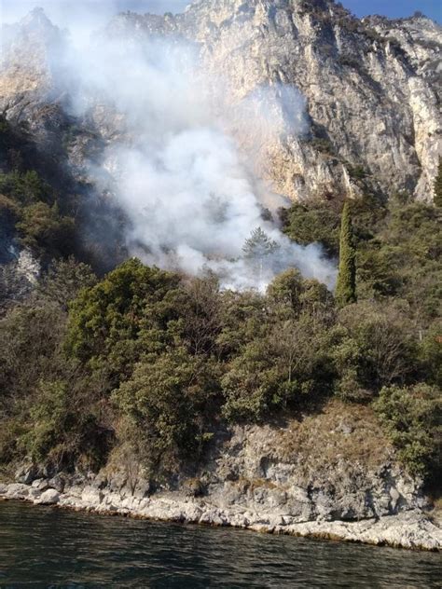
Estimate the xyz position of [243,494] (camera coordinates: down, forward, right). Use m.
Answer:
(10.01, 24.58, 1.14)

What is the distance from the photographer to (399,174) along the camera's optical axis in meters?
77.5

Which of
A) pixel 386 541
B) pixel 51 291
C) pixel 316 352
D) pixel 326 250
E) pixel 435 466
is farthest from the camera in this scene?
pixel 326 250

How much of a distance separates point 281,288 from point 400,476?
53.2 feet

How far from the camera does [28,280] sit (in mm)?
47594

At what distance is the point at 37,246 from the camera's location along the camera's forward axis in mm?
50719

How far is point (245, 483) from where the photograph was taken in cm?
2505

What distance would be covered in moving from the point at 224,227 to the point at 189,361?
38543mm

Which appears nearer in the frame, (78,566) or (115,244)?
(78,566)

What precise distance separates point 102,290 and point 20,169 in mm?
37375

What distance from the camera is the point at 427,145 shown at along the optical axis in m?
79.2

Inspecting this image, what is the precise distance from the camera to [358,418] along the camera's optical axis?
27.2m

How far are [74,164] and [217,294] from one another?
154 ft

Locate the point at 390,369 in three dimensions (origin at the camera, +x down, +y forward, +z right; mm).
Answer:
(4600, 30094, 10372)

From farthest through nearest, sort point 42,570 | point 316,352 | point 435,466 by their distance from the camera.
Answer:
point 316,352 > point 435,466 > point 42,570

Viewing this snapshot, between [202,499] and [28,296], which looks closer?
[202,499]

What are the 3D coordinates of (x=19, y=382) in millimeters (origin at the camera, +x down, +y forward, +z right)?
(6006, 33469, -13759)

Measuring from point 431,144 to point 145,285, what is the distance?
209 ft

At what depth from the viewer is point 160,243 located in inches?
2474

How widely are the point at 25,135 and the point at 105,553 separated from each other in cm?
6664

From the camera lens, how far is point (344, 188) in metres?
72.4

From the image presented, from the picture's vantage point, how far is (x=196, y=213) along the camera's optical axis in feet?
220
